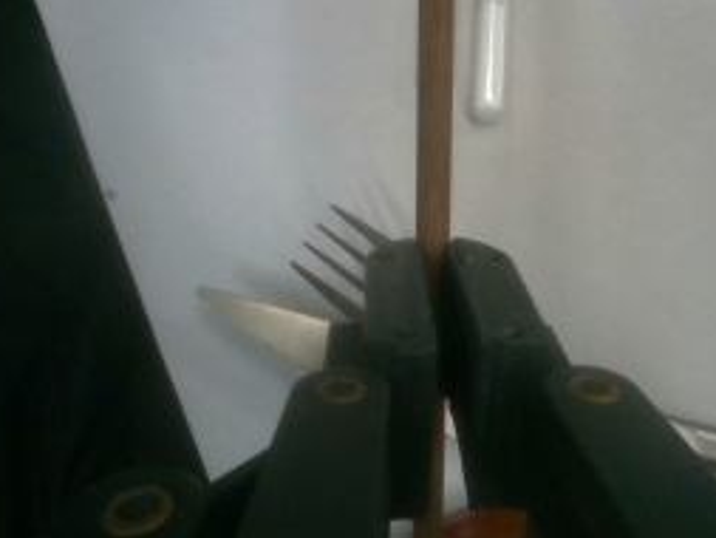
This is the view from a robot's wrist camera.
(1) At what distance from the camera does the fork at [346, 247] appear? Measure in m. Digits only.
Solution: 0.160
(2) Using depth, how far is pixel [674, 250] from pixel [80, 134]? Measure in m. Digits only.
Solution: 0.165
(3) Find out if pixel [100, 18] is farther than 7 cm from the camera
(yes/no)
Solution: Yes
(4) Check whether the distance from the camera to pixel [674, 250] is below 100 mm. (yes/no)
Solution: No
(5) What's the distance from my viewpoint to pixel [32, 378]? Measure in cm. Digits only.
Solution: 21.1
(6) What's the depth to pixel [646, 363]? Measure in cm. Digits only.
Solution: 16.4
